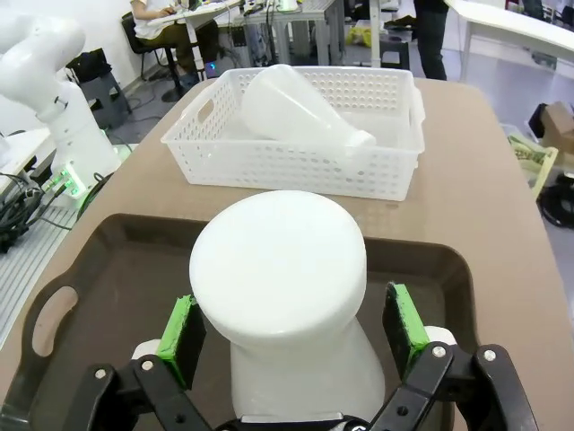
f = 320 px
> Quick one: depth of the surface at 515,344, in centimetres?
21.0 cm
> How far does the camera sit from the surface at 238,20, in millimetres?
1824 mm
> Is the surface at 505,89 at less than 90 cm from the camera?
nope
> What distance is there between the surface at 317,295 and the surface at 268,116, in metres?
0.340 m
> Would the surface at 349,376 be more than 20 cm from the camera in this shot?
nope
